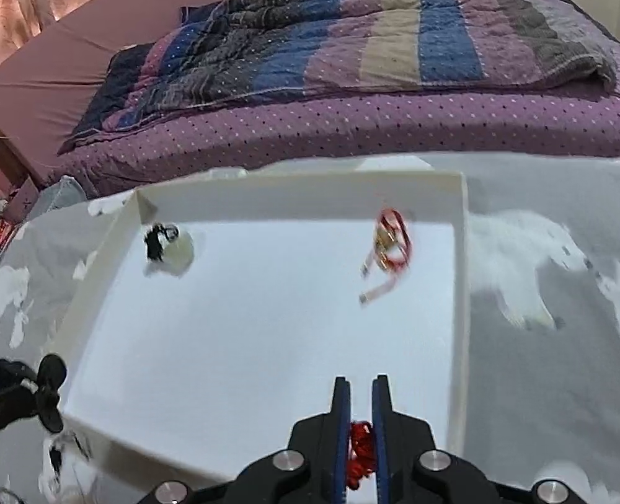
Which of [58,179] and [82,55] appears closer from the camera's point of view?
[58,179]

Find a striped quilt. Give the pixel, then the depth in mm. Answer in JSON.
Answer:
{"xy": [357, 47], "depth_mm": 1050}

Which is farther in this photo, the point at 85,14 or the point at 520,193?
the point at 85,14

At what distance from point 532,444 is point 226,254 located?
278 millimetres

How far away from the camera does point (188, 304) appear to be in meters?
0.309

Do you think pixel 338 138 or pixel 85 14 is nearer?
pixel 338 138

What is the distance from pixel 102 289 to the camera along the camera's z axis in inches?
13.36

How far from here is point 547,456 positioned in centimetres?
16.9

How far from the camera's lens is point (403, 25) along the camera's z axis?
1114 millimetres

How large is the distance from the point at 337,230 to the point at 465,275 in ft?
0.389

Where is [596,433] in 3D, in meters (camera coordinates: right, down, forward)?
(0.172, 0.108, 0.164)

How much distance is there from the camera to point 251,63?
3.842ft

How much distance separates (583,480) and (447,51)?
104.7 cm

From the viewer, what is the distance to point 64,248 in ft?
1.372

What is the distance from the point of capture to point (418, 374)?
0.225 metres

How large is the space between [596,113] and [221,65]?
47.29 inches

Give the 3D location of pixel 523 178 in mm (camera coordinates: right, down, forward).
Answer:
(187, -69, 299)

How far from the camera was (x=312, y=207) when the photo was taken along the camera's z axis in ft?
1.069
